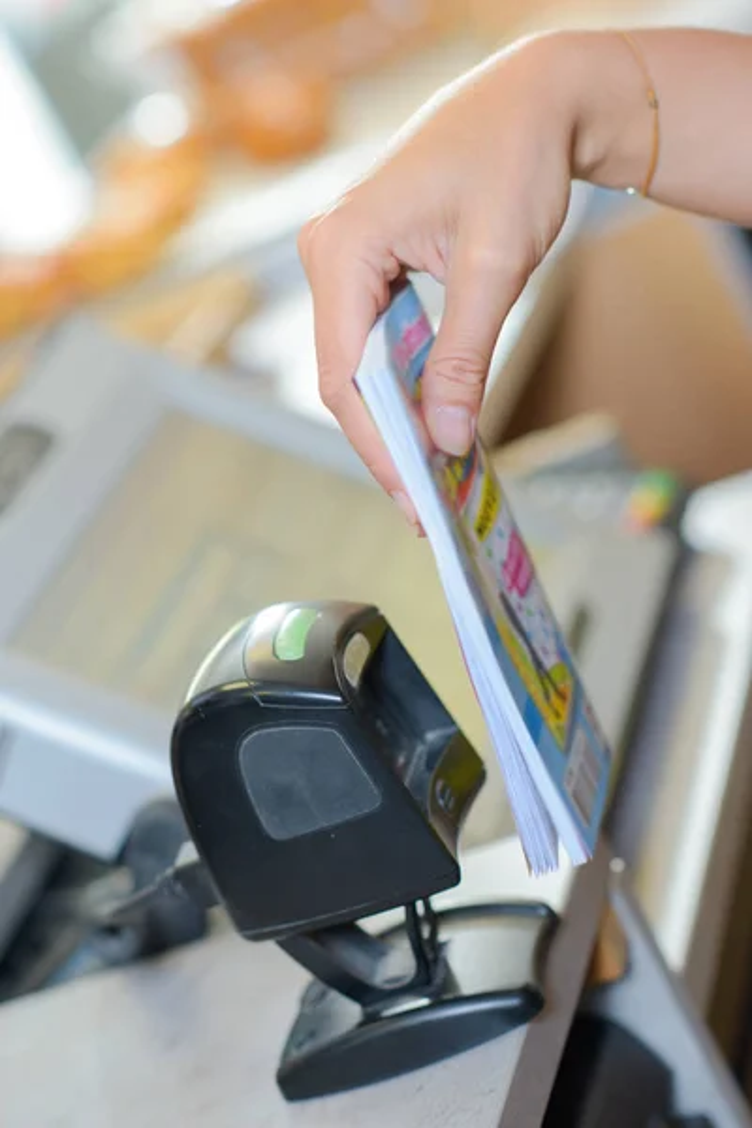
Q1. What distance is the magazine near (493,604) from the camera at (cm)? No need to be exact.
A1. 63

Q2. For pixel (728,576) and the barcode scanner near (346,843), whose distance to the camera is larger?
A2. pixel (728,576)

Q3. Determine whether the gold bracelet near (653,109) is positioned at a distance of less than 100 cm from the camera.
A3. Yes

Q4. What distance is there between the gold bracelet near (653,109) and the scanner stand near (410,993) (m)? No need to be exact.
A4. 0.31

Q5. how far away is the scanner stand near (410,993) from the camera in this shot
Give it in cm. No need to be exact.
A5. 68

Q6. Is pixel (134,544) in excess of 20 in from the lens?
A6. Yes

